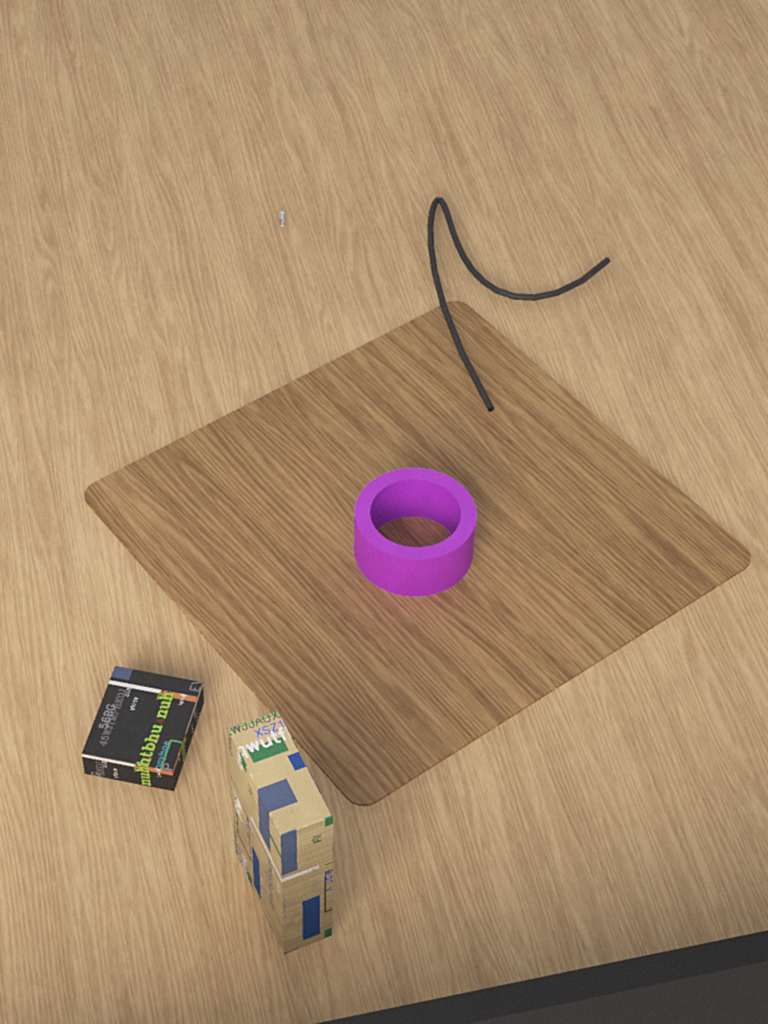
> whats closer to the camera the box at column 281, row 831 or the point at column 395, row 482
box at column 281, row 831
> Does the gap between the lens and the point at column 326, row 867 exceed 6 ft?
Nope
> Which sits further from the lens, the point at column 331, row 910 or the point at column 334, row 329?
point at column 334, row 329
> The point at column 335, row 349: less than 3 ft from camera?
Nope
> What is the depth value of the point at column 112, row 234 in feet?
6.4
